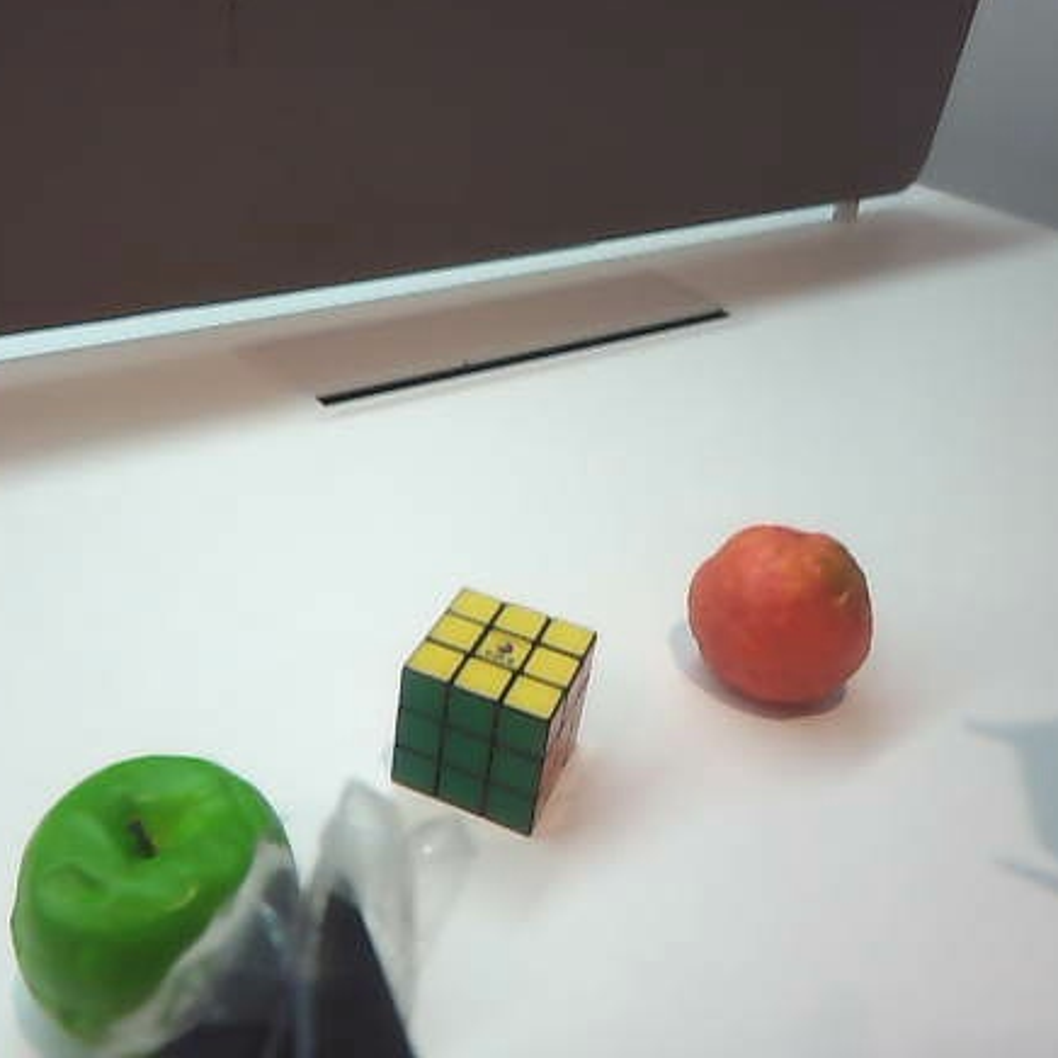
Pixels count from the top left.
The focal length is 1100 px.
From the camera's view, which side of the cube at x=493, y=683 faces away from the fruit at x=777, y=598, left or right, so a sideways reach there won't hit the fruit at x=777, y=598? left
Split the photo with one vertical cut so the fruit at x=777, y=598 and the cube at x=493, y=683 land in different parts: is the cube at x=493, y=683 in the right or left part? left
